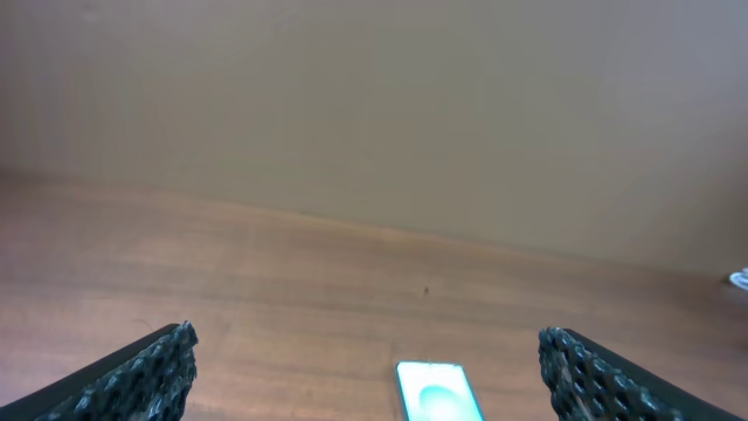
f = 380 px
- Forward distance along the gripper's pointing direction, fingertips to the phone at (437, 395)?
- 0.159 m
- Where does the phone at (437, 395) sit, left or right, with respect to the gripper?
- Right
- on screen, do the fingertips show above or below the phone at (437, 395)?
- Above
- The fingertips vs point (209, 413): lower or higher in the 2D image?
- Higher
